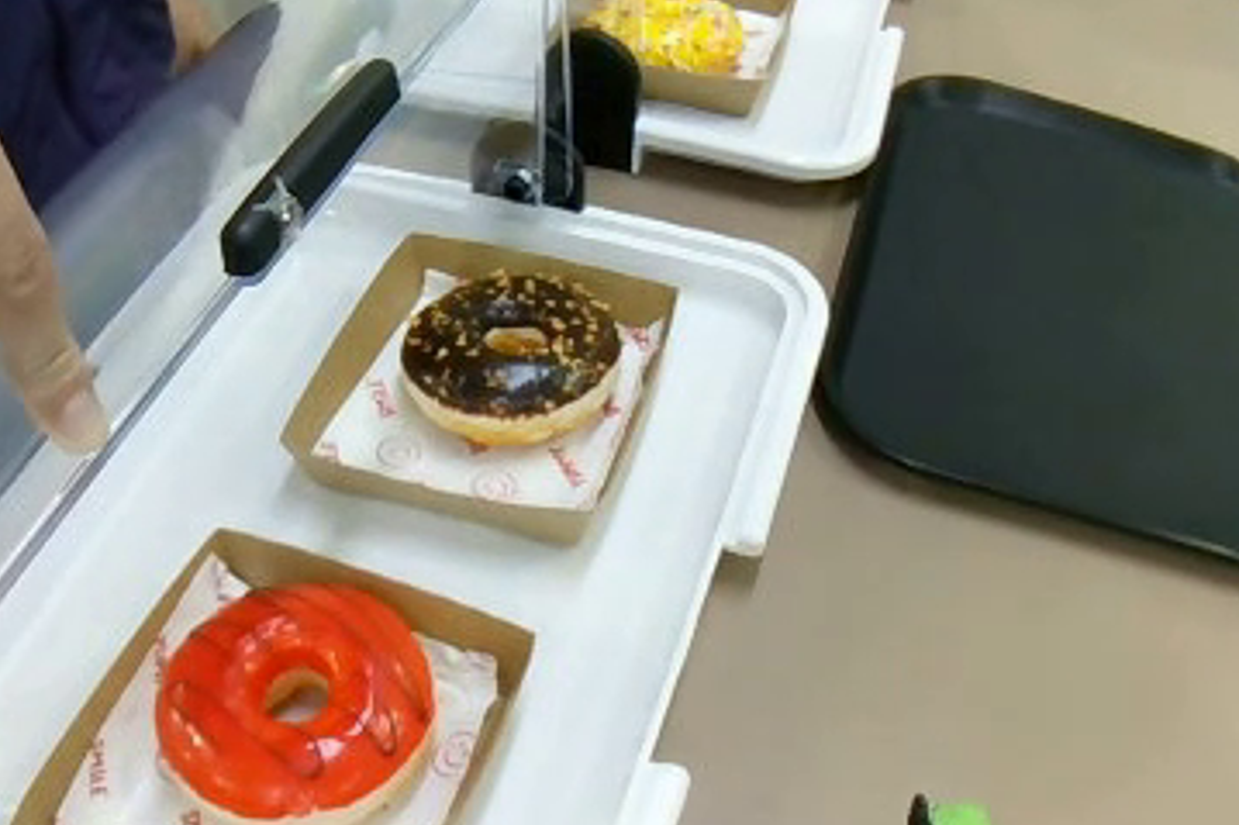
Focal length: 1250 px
nearest to cam (the black tray|the red-iced donut at (264, 771))	the red-iced donut
the chocolate donut at (515, 353) depth from viewpoint	535 millimeters
the chocolate donut at (515, 353)_width	93 millimeters
